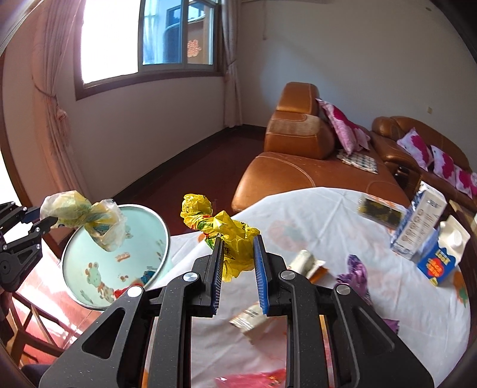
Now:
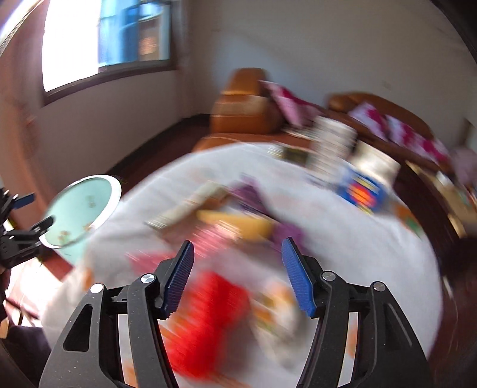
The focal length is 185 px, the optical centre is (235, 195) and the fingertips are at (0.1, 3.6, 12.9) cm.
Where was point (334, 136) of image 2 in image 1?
[431, 208]
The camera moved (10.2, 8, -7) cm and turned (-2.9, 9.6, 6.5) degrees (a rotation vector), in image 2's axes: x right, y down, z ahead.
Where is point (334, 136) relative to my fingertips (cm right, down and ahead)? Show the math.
Same point in image 1: (431, 208)
Lens distortion: too large to triangulate
Depth by eye: about 27.7 cm
Right of the camera: about 17.1 cm
Down from the camera: about -10.3 cm
Offset = (right, down, depth) - fingertips = (17.1, -10.3, 27.7) - (0.1, 3.6, 12.9) = (17.0, -13.9, 14.8) cm
Between the fingers? no
